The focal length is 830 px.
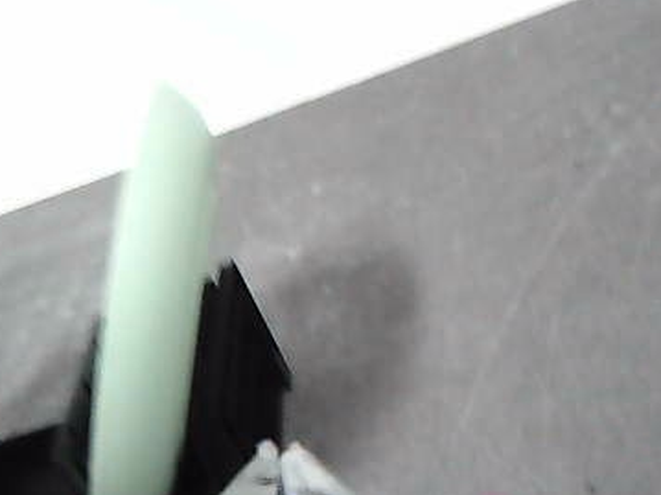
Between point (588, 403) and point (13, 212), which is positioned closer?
point (588, 403)

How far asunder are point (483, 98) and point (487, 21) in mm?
138

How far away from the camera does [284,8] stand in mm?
753

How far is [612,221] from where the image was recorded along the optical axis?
1.528 ft

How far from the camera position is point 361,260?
52.6 cm

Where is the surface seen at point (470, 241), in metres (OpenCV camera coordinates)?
(0.083, -0.003, 0.499)

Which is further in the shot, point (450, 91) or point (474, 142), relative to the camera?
point (450, 91)

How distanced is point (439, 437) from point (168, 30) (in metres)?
0.517

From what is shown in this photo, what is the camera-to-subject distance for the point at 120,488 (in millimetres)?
281

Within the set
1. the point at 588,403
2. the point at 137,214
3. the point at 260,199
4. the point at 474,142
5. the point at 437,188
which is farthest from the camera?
the point at 260,199

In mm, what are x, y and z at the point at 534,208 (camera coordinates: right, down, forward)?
(121, -22, 505)

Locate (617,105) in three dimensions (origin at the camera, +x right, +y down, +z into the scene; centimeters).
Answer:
(18.8, -9.2, 57.0)

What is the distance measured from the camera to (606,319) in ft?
1.317

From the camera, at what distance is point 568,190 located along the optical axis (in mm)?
507

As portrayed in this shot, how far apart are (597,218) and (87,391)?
0.289 meters

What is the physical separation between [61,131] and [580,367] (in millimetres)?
595

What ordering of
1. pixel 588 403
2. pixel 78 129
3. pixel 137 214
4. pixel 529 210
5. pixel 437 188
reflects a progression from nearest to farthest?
pixel 137 214, pixel 588 403, pixel 529 210, pixel 437 188, pixel 78 129

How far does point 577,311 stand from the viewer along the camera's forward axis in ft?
1.357

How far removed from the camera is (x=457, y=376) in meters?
0.405

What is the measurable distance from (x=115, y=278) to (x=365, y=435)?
17.3cm

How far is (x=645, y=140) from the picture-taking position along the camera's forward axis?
20.56 inches

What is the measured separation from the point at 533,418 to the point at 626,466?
0.048m

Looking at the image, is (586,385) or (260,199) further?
(260,199)
